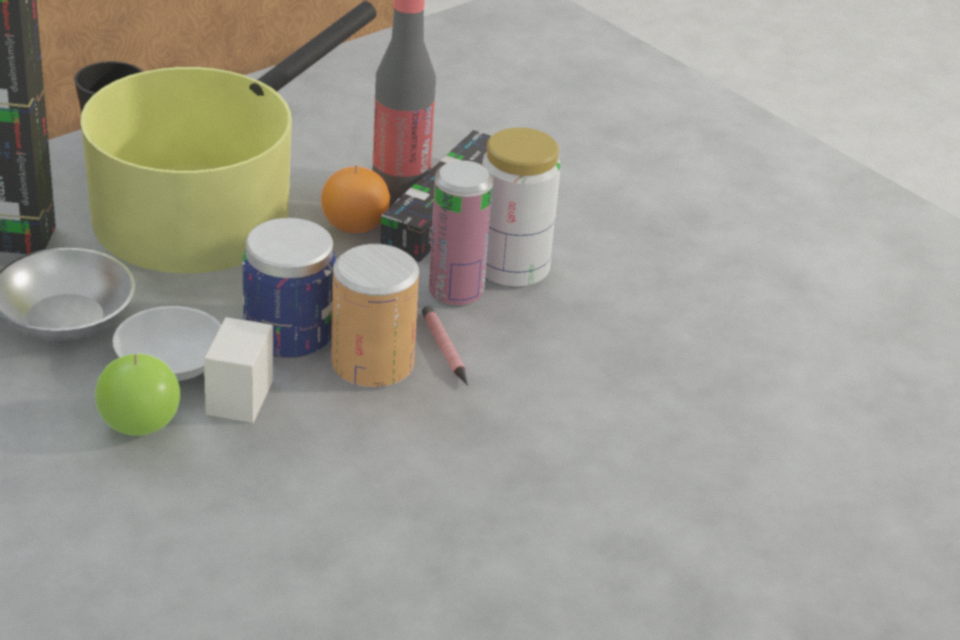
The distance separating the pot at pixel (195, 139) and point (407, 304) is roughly 0.41 m.
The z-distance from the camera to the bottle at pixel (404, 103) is 1.80 m.
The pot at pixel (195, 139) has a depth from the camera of 1.89 m.
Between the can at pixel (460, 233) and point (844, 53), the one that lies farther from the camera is point (844, 53).
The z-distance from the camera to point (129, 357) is 1.55 m.
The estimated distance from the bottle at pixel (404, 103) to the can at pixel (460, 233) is 0.18 m.
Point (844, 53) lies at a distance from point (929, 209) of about 2.05 m.
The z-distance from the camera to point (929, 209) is 1.94 m.
